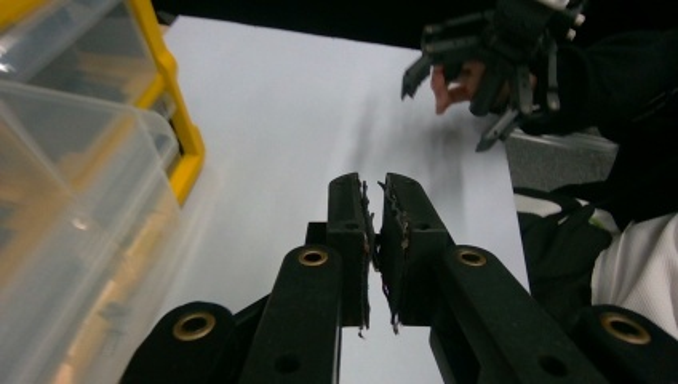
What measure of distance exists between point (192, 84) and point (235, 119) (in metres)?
0.092

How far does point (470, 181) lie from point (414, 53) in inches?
9.91

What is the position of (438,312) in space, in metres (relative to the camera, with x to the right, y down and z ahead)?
(0.023, 0.027, 0.077)

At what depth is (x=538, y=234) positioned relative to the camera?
403mm

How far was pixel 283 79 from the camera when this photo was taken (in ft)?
1.560

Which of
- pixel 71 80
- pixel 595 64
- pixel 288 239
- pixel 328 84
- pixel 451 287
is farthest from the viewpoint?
pixel 328 84

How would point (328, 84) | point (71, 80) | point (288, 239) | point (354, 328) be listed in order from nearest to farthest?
point (71, 80)
point (354, 328)
point (288, 239)
point (328, 84)

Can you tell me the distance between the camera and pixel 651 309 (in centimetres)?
31.0

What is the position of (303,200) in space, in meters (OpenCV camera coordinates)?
(-0.035, 0.009, 0.357)

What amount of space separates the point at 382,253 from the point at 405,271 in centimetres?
1.7

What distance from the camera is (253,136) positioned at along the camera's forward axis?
40.6 cm

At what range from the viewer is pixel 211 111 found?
42.8 centimetres

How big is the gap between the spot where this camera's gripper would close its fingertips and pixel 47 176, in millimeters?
174

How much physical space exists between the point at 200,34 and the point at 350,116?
0.281 metres

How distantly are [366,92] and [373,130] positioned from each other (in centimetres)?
7.4

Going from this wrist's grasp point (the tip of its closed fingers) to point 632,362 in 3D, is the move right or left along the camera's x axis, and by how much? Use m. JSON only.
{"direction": "right", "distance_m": 0.032}

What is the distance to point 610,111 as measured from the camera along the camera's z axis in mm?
380

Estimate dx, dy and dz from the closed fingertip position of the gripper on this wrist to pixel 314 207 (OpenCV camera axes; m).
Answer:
(-0.034, 0.009, 0.241)

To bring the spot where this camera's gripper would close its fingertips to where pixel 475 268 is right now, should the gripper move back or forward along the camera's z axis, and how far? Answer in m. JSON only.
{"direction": "back", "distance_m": 0.044}

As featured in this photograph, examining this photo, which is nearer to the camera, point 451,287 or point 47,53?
point 451,287

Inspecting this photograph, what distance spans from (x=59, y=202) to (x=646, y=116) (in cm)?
56.4

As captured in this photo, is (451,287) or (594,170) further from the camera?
(594,170)

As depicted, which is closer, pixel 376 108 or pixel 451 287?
pixel 451 287

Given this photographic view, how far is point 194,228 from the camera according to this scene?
1.078 feet

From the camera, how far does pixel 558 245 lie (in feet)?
1.300

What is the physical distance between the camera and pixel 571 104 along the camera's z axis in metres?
0.379

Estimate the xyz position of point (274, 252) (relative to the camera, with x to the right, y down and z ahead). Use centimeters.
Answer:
(-5.8, 5.6, 32.0)
